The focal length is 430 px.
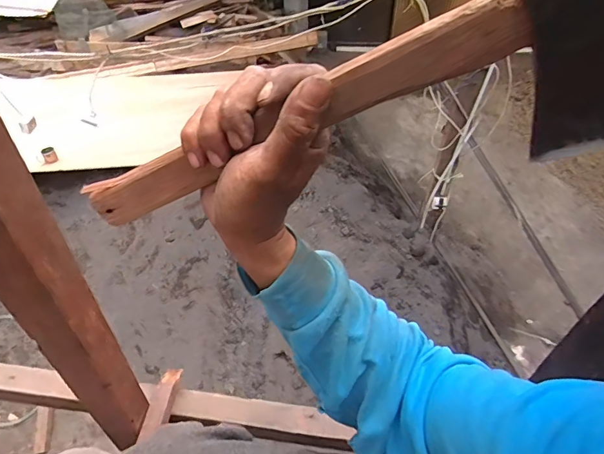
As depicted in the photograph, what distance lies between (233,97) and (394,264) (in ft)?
7.949

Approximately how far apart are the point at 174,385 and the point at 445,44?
31.36 inches

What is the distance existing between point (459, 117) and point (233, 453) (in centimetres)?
221.6

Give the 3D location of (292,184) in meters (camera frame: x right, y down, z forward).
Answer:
(-0.005, -0.026, 0.257)

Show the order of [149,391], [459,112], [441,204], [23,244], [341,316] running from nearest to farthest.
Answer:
[341,316], [23,244], [149,391], [459,112], [441,204]

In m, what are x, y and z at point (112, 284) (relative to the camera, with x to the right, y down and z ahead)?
(-1.189, 0.356, 2.702)

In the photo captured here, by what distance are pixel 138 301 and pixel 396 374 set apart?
99.49 inches

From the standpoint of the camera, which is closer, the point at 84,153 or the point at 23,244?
the point at 23,244

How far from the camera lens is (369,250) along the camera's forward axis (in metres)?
2.568

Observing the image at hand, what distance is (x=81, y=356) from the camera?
55.2 cm

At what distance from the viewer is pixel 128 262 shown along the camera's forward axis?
2.656 metres

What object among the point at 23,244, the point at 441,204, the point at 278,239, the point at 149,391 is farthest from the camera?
the point at 441,204

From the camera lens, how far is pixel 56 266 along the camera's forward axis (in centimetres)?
45.2

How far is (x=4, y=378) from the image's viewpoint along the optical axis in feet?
2.873

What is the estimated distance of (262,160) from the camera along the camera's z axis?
0.239 m

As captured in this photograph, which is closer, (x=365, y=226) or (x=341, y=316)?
(x=341, y=316)

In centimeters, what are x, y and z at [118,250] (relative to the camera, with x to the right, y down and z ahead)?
(-114.2, 14.0, 266.2)

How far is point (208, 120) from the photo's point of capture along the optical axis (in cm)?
25.2

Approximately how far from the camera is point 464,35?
19.9cm

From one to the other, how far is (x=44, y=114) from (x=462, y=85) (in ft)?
7.443

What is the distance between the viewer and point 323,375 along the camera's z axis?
349 mm

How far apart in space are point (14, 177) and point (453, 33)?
14.84 inches
